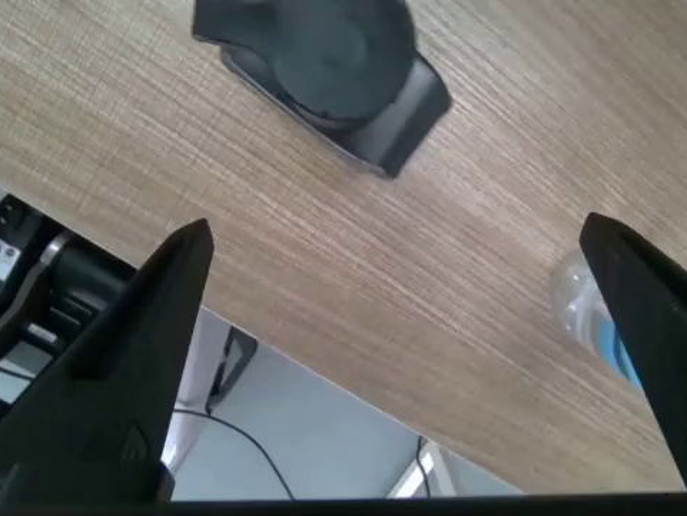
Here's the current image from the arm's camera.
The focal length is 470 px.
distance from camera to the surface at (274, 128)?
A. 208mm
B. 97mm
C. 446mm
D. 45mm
A
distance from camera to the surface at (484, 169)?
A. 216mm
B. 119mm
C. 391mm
A
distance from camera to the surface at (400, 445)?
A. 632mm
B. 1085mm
B
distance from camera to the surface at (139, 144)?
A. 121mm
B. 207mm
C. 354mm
B
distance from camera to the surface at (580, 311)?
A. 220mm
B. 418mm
A
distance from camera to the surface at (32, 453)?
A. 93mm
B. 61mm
B
